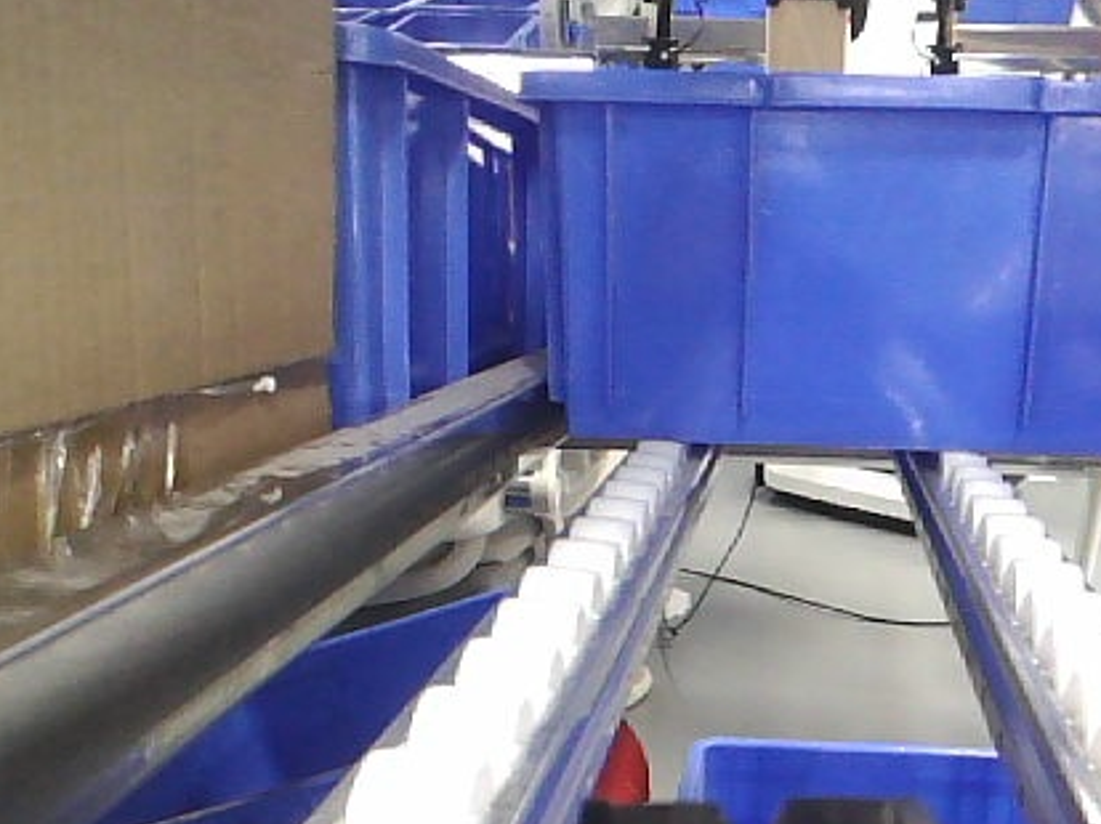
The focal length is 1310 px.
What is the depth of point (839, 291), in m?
0.636
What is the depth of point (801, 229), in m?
0.629
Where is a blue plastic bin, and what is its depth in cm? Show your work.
Pixel: (987, 264)
Endpoints: (898, 446), (908, 77)
Apparent span = √((908 − 898)² + (446 − 77)²) = 369 px
Physical span ≈ 17.4 cm
Depth = focal length × physical span ÷ apparent span = 1310 × 17.4 ÷ 369 = 61.8 cm
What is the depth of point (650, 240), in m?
0.635
